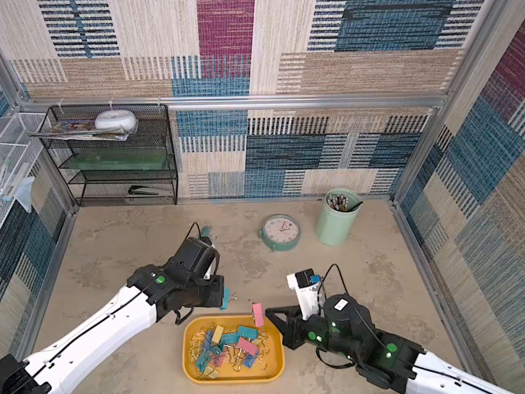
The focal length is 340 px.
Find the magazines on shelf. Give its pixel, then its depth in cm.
(65, 129), 92.8 cm
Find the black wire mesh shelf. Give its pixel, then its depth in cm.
(124, 153), 107.4 cm
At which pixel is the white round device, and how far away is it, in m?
(115, 119), 0.908 m
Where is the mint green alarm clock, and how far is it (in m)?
(278, 232), 1.100 m
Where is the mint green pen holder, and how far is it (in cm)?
(334, 227), 105.3 cm
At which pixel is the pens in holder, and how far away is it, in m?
(340, 203), 0.977 m
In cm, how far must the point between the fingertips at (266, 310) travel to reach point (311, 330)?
12.4
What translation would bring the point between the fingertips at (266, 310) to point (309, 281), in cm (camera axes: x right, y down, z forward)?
6.9, -7.7, -9.2
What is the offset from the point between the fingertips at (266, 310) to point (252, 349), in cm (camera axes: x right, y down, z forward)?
-1.9, 12.4, 12.1
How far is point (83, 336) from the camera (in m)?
0.464
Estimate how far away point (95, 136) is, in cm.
81.4
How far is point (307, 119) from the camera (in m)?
1.036
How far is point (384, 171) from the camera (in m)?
1.187
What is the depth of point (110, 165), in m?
0.959
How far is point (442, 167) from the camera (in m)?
1.018
